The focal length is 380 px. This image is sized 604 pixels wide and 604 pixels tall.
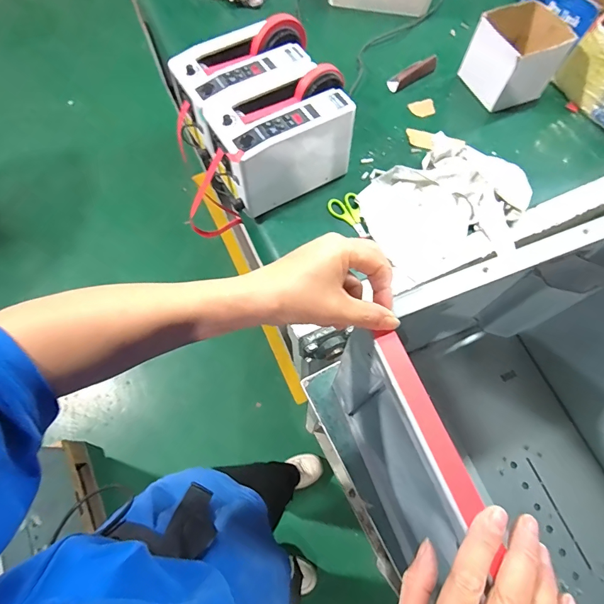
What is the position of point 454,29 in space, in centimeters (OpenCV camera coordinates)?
(36.2, -64.5, 89.2)

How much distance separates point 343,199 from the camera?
0.687 meters

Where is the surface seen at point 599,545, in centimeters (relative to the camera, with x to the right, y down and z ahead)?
(37.9, 31.1, 48.0)

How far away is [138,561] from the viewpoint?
335mm

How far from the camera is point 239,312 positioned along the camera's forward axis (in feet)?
0.792

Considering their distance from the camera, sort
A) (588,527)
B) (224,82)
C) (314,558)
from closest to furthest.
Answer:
(588,527) → (224,82) → (314,558)

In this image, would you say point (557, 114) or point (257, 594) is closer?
point (257, 594)

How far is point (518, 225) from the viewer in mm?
660

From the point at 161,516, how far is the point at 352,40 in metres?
1.055

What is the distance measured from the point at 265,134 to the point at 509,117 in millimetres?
544

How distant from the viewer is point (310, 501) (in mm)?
1143

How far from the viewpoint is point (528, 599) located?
20.6 centimetres

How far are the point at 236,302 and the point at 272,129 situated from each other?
411 mm

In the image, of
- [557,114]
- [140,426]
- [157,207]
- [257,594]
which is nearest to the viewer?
[257,594]

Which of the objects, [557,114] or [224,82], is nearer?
[224,82]

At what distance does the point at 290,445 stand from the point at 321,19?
1239 mm

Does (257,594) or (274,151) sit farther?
(274,151)

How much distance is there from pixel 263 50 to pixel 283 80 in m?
0.079

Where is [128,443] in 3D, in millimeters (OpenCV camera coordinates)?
(-578, 473, 1254)

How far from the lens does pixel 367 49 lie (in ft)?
2.792

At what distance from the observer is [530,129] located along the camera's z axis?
77.0cm

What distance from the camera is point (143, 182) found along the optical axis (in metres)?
1.635

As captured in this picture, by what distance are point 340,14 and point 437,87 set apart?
13.59 inches
